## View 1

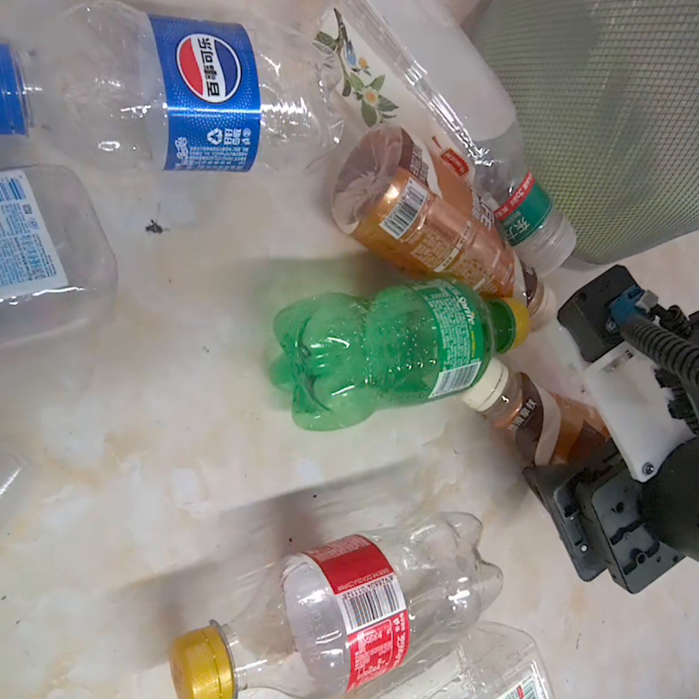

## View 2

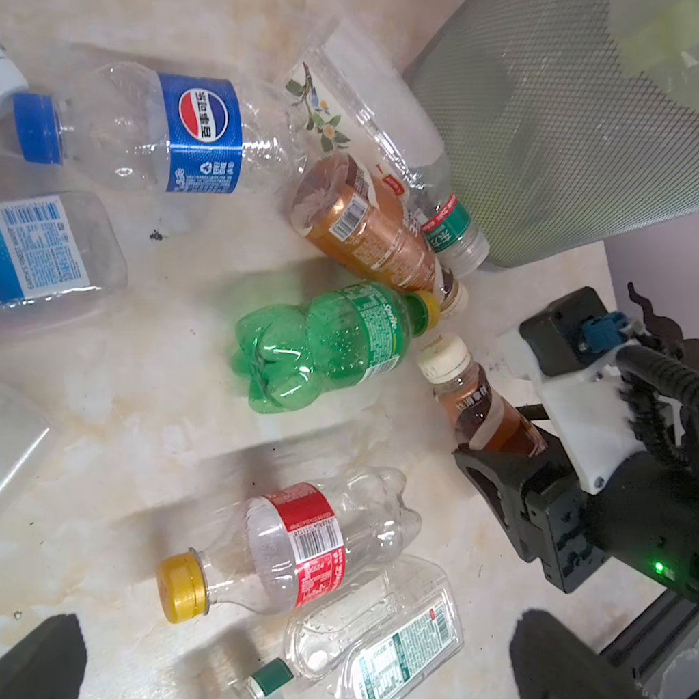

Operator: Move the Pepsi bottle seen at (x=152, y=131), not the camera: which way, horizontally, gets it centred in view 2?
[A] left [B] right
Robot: B
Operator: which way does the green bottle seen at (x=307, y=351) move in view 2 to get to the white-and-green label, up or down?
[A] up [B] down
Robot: B
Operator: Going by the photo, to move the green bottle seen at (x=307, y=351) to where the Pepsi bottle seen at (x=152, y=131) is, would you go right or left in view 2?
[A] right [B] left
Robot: B
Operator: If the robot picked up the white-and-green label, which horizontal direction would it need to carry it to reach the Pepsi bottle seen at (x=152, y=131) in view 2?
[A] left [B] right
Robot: A
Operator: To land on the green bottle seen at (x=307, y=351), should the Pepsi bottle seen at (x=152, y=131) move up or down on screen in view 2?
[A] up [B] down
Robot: B
